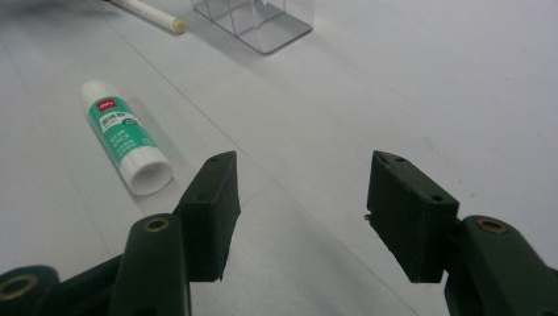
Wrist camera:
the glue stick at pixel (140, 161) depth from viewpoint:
15 cm.
